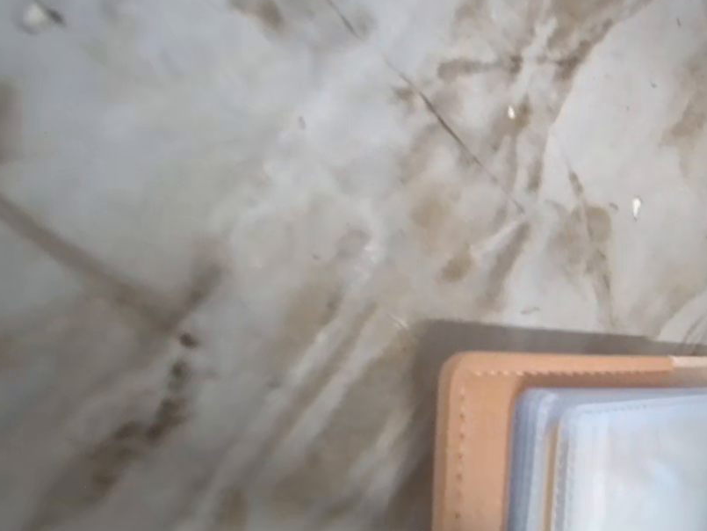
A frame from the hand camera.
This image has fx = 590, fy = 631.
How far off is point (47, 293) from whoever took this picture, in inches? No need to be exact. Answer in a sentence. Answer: Along the camera's viewing axis, point (47, 293) is 3 in out.
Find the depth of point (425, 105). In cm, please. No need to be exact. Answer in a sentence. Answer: The distance between the lens and point (425, 105) is 10 cm.
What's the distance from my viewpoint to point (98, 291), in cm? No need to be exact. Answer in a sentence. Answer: The depth of point (98, 291) is 8 cm.
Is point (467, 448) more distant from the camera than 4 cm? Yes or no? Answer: Yes
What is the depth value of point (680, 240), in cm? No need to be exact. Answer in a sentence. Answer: From the lens, point (680, 240) is about 12 cm away.
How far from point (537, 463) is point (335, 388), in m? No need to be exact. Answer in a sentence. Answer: The actual distance between point (335, 388) and point (537, 463) is close to 0.03 m.
